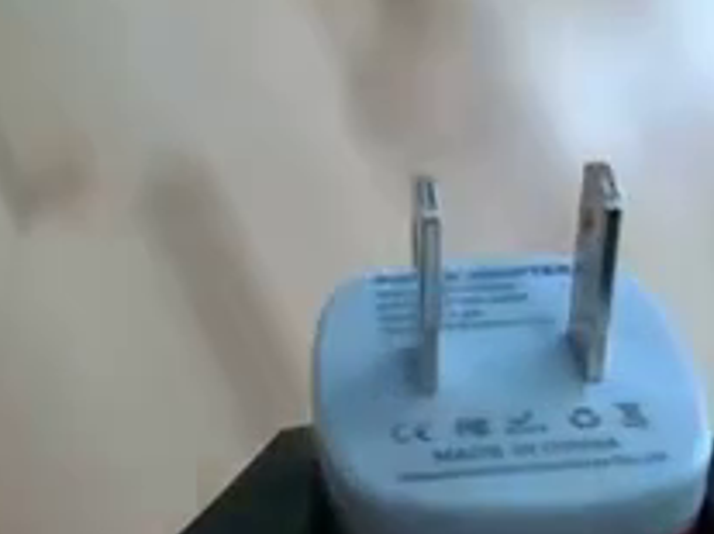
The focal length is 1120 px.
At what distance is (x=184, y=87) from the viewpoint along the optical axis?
251 millimetres

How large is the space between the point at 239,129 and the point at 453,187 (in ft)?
0.191

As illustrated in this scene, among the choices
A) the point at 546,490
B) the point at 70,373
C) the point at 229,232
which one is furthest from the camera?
the point at 229,232

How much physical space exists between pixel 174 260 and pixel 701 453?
173mm

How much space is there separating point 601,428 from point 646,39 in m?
0.272

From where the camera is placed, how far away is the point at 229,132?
253 millimetres

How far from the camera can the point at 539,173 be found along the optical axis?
0.977ft

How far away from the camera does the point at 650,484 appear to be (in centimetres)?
7.8

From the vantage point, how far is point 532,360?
0.285 ft

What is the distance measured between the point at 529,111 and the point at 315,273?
8.4 cm

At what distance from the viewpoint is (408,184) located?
27.6 cm

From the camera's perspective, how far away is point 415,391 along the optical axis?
0.278 feet

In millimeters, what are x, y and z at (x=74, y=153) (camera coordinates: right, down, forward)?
(-57, -23, 234)

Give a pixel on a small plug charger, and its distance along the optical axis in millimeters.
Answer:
[508, 432], 81 millimeters

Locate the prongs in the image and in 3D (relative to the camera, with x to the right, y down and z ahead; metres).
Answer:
[598,253], at (0.018, -0.001, 0.084)

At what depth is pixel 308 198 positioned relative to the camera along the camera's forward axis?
0.853 ft

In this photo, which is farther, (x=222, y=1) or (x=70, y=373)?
(x=222, y=1)

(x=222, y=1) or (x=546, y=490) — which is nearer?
(x=546, y=490)

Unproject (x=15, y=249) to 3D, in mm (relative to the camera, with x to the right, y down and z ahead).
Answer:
(-66, -3, 223)
